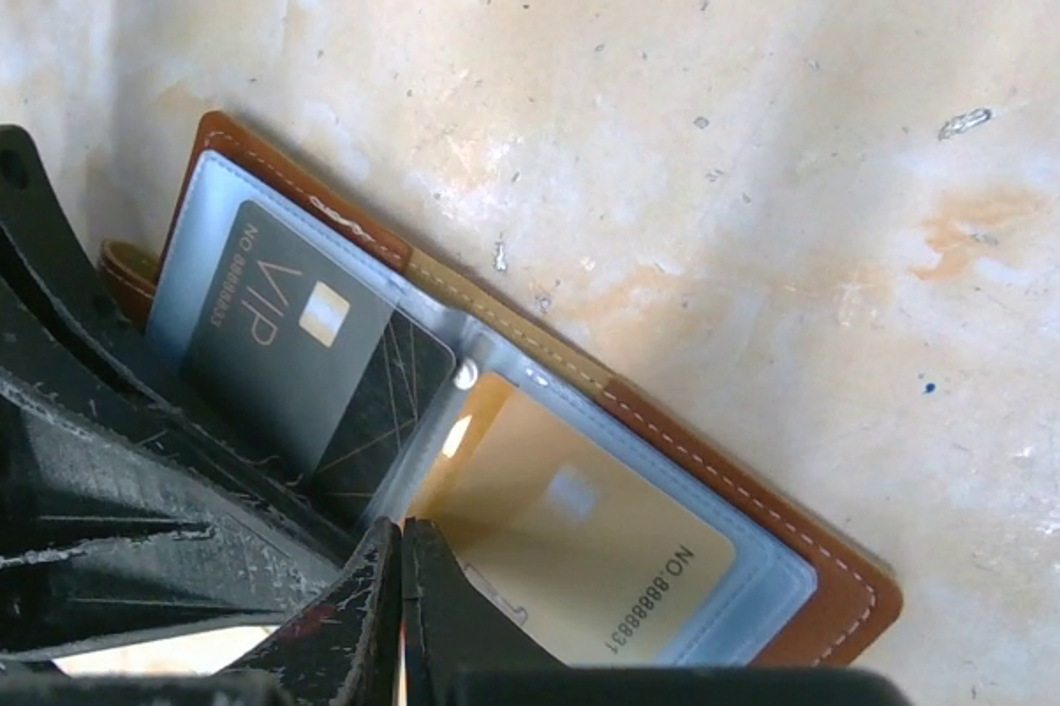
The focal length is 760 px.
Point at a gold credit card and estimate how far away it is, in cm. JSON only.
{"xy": [585, 553], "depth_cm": 13.8}
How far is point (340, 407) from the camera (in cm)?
15.4
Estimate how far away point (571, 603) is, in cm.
14.1
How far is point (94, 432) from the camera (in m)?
0.138
